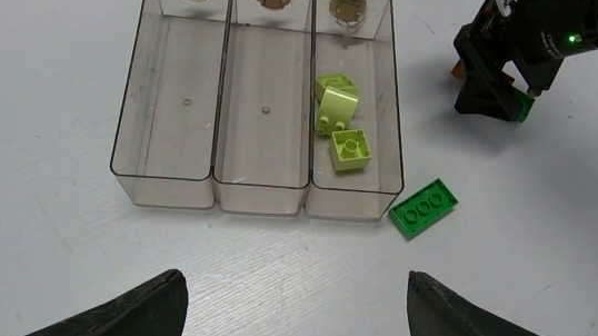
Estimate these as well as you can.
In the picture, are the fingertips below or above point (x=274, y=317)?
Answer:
above
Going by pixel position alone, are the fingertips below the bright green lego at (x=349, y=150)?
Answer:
yes
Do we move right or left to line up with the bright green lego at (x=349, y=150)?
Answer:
right
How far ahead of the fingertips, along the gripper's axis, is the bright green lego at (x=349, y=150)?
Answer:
238 millimetres
